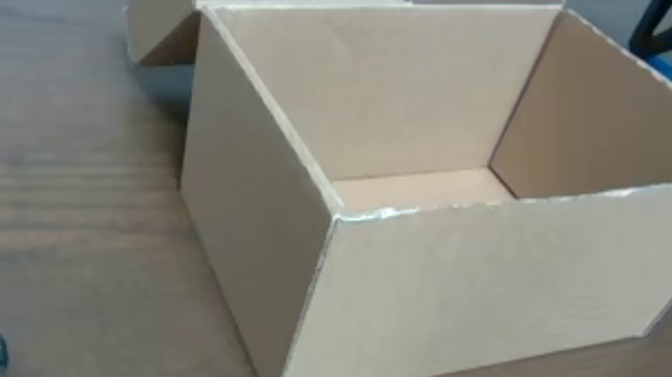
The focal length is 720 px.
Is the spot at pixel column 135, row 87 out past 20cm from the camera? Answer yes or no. Yes
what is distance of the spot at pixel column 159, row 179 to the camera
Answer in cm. 36.0cm
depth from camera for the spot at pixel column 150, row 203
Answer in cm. 34.5cm
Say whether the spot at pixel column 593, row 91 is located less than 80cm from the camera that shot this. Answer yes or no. Yes
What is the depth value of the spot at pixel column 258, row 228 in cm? 26.5cm
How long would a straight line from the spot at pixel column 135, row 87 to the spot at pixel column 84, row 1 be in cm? 11.5cm
